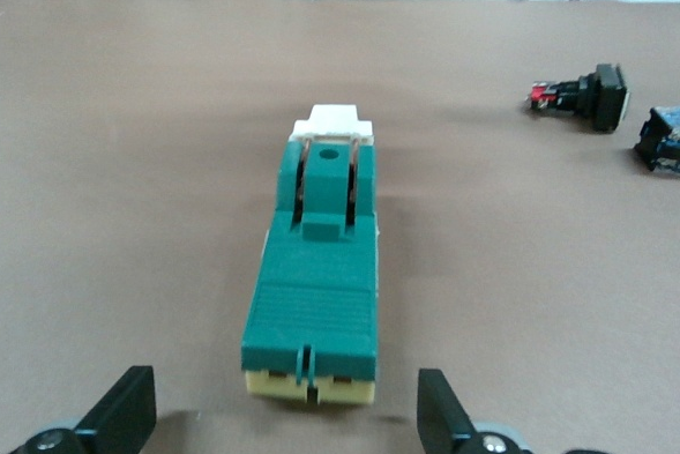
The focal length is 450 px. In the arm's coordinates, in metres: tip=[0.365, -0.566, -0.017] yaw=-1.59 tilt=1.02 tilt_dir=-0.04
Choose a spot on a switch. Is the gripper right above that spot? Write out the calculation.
Switch: at (316, 277)
Going straight down, the gripper lands at: (286, 393)
Offset right in the image ≈ 0.012 m
Offset up in the image ≈ 0.021 m
Image right, in the arm's axes = (cos(yaw), sin(yaw)) = (cos(-1.59), sin(-1.59)) = (-0.019, -1.000)
Image up, in the arm's axes = (-sin(yaw), cos(yaw)) = (1.000, -0.019)
Move = offset right · image right + offset up · image up = 0.012 · (-0.019, -1.000) + 0.021 · (1.000, -0.019) = (0.021, -0.012) m
Target = tip + move = (0.365, -0.566) + (0.021, -0.012) = (0.386, -0.578) m
Length of the move = √(0.021² + (-0.012)²) = 0.024 m
Lined up (within 0.02 m)? 0.024 ≥ 0.02, so no
